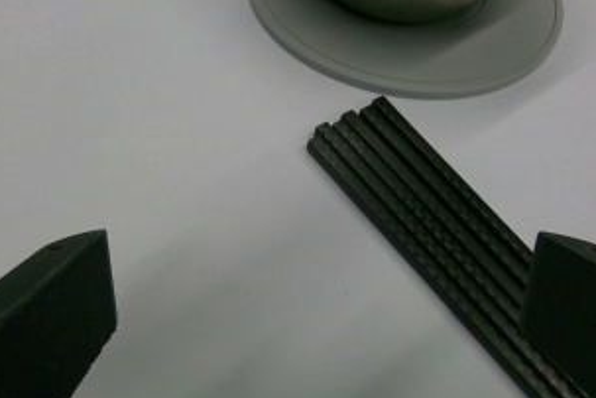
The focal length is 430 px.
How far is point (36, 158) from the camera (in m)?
0.162
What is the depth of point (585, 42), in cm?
20.5
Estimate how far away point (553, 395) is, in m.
0.125
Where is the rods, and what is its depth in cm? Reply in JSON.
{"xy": [421, 225], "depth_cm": 14.9}
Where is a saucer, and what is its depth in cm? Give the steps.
Position in the image: (414, 62)
Edges: (276, 40), (555, 40)
Span in the image = 555 - 276 = 279 px
Real span ~ 13.2 cm
Depth = focal length * real span / span in the image = 430 * 13.2 / 279 = 20.3 cm
